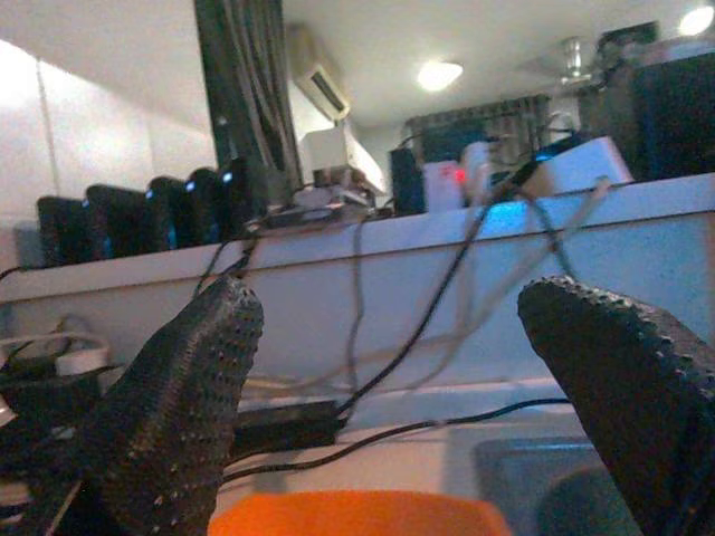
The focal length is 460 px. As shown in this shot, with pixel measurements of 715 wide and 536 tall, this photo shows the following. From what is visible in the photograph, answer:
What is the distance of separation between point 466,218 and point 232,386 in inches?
16.72

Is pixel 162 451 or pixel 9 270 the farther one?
pixel 9 270

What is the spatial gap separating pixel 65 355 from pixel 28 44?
0.598 meters

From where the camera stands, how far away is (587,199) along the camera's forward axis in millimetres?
436

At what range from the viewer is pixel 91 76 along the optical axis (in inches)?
35.86

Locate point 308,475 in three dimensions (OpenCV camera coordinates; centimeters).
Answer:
(-5.0, 19.9, 43.6)

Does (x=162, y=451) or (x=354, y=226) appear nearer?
(x=162, y=451)

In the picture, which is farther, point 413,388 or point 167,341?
point 413,388

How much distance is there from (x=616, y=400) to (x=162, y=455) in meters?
0.069

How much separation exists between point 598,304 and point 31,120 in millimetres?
944

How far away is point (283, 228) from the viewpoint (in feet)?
1.626

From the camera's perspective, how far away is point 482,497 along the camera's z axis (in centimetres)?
37.2

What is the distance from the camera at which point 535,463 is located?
0.413m

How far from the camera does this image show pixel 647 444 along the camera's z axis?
2.56 inches

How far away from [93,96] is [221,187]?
0.502 meters

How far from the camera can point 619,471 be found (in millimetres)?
71

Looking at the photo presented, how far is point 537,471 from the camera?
15.81 inches

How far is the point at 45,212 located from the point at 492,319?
25.63 inches

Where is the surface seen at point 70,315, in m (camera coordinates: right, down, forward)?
(-0.400, 0.064, 0.621)

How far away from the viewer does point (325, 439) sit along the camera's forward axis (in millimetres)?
495

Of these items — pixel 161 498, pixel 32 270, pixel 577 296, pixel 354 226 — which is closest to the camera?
pixel 161 498

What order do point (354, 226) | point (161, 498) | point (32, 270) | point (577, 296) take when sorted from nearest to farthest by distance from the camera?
point (161, 498) → point (577, 296) → point (354, 226) → point (32, 270)

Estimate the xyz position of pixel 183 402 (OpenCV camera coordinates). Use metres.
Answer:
(-0.026, 0.020, 0.066)
